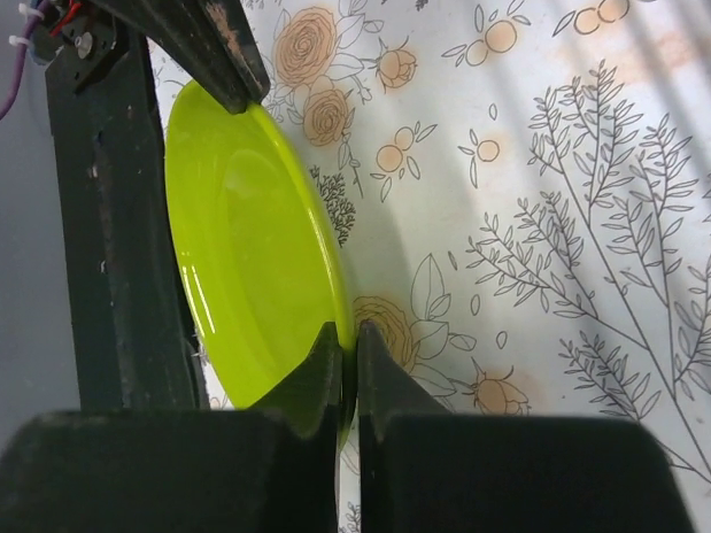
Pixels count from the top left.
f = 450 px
* **camera-to-point at x=170, y=146 distance:** 197 mm
* **point-to-point distance the point at x=224, y=332–the point at x=623, y=283:** 169 mm
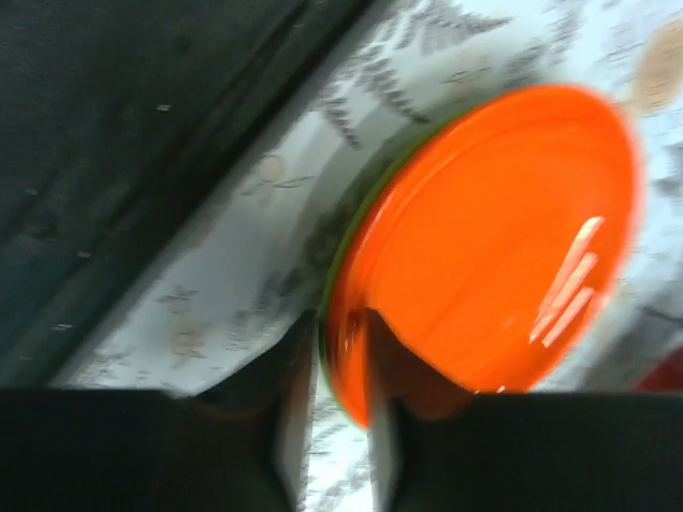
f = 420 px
* **camera-to-point at x=320, y=474 distance:** 203 mm
* **point-to-point distance the point at x=344, y=31–the point at x=320, y=474:** 190 mm
